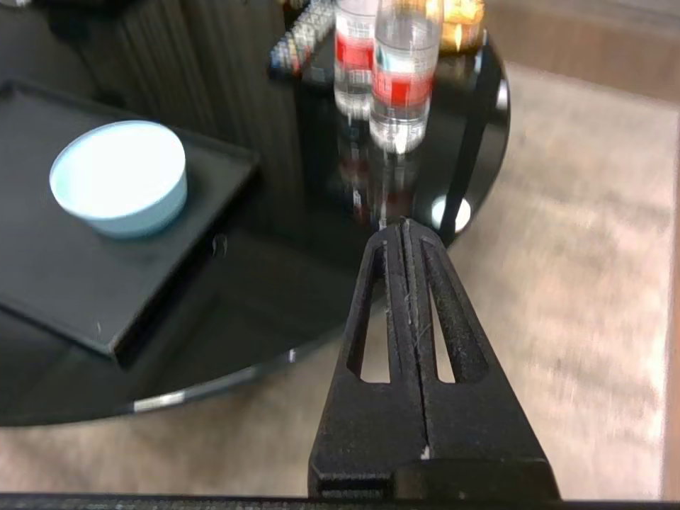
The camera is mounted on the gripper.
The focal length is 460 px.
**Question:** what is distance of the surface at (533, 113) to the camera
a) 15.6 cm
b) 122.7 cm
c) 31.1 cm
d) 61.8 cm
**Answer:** b

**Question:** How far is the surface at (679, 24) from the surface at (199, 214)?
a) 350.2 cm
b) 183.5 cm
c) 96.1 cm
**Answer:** b

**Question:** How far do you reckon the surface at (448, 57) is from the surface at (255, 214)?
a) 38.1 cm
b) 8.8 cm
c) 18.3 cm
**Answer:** a

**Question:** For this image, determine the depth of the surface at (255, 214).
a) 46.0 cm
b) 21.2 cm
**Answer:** a

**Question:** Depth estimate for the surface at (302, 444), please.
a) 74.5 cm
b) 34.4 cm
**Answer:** a

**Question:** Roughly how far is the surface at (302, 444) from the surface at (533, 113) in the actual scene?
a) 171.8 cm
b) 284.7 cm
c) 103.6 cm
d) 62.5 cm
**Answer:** c

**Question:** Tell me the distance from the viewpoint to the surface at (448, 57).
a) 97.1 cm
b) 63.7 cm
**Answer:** b

